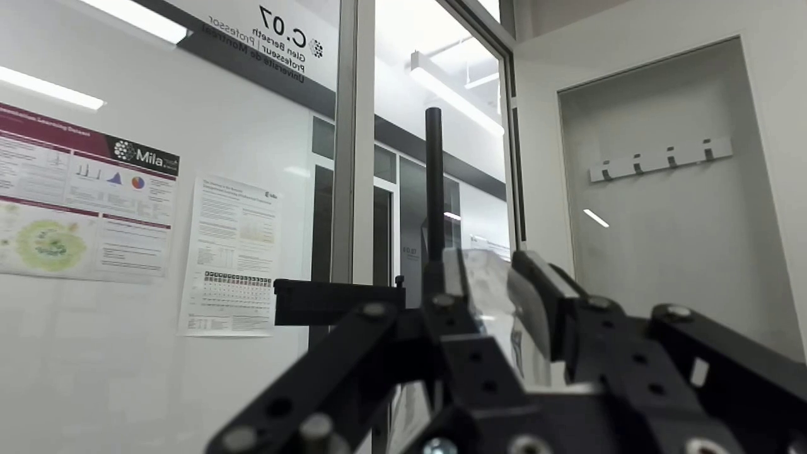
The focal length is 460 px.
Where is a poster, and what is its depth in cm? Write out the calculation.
Location: (234, 251)
Opposite edges: (225, 335), (238, 182)
Span in pixels = sqrt((238 - 225)**2 + (335 - 182)**2) = 154 px
Physical span ~ 84.6 cm
Distance = focal length * physical span / span in pixels = 460 * 84.6 / 154 = 252.7 cm
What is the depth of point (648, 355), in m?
0.10
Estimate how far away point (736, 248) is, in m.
1.65
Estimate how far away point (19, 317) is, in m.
1.78
